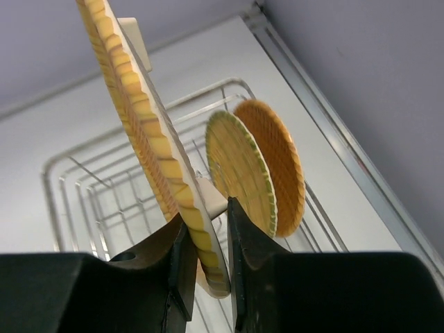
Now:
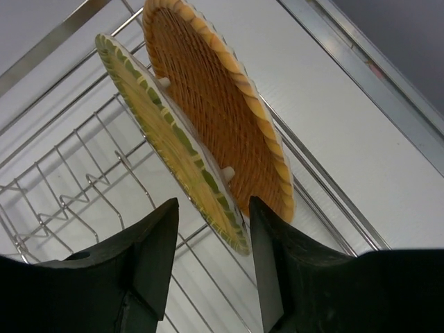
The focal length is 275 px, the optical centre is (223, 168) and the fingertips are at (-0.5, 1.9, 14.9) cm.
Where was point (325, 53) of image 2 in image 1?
[331, 148]
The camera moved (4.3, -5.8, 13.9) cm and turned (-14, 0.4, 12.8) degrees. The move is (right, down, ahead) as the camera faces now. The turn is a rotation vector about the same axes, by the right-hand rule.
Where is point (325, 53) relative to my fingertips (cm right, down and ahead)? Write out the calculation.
Same point in image 1: (331, 148)
Lens distortion: small
With the camera's turn undone = (331, 148) rotated by (14, -0.4, -12.8) degrees = (320, 53)
Parallax in x = 320 - 325 = -5 px, too small to triangulate
Depth by eye ≈ 29.1 cm
Right of the camera ≈ 10.9 cm
Down from the camera ≈ -12.3 cm
Offset = (right, down, depth) - fingertips = (10.9, -12.3, 29.1) - (-0.5, 1.9, 14.9) = (11.4, -14.2, 14.2) cm
Between the fingers? no
